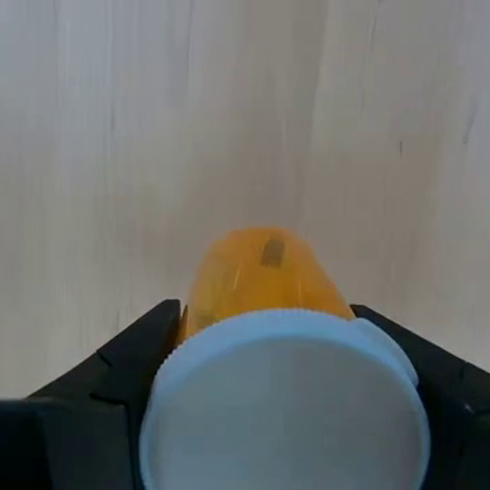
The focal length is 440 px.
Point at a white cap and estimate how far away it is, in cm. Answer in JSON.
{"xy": [285, 406], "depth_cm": 6.0}
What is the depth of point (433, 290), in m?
0.173
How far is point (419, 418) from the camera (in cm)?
6.2
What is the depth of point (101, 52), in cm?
15.6
